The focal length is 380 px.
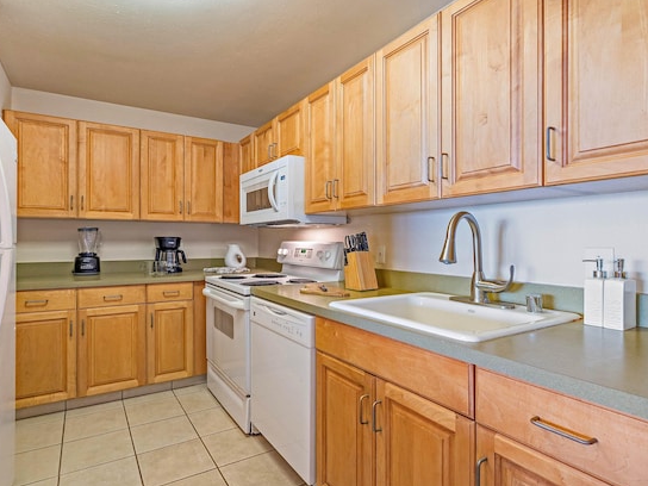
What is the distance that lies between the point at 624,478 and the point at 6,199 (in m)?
1.81

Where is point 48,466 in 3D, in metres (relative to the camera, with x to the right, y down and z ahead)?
(-1.38, 1.12, 1.92)

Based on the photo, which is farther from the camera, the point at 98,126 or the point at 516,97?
the point at 98,126

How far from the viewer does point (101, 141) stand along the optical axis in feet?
9.26

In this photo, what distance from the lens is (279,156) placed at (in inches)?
102

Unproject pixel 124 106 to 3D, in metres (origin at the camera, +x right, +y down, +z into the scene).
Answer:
(-1.67, -1.14, 3.18)

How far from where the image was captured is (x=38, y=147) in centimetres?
261

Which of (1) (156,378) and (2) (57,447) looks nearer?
(2) (57,447)

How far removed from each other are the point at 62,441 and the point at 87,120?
7.36 feet

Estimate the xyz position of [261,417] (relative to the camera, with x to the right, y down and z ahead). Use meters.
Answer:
(-0.33, 0.93, 2.03)

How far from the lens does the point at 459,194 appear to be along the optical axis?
1377mm

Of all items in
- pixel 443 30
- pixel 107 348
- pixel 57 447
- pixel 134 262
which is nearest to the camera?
pixel 443 30

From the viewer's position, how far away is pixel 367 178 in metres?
1.78

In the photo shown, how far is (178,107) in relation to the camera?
322cm

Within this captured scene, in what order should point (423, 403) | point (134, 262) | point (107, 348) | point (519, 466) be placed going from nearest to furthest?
point (519, 466), point (423, 403), point (107, 348), point (134, 262)

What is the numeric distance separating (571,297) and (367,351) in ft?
2.49

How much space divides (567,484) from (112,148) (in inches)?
126

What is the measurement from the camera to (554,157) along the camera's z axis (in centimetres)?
109

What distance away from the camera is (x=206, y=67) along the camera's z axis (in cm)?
246

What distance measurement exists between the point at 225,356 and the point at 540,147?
213 centimetres

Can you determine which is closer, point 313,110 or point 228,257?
point 313,110

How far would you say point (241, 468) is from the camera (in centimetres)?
189

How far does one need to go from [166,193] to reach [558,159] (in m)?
2.79
